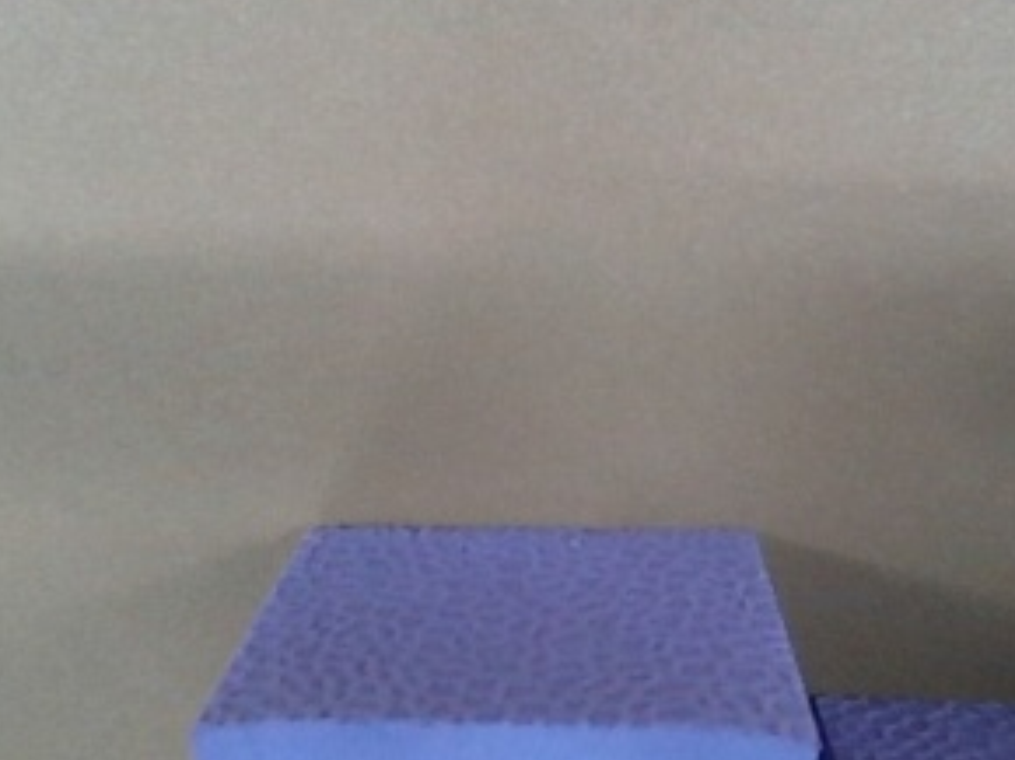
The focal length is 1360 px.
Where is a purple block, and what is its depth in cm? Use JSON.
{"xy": [442, 691], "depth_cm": 13.5}
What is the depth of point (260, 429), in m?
0.181
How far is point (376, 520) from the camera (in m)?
0.183
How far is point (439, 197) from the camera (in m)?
0.174
